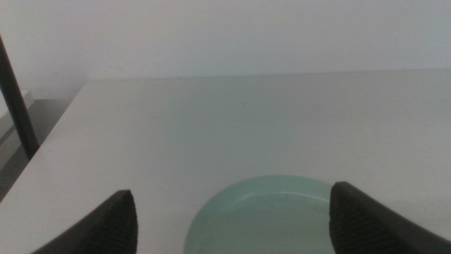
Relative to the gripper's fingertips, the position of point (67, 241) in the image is lower.
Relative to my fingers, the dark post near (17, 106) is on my left.
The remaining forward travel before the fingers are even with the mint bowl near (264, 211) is 165 mm.
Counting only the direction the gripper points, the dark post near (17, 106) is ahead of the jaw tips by 297 mm.
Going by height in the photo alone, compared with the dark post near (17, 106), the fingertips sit lower.
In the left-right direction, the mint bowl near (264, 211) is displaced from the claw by 35 mm right.
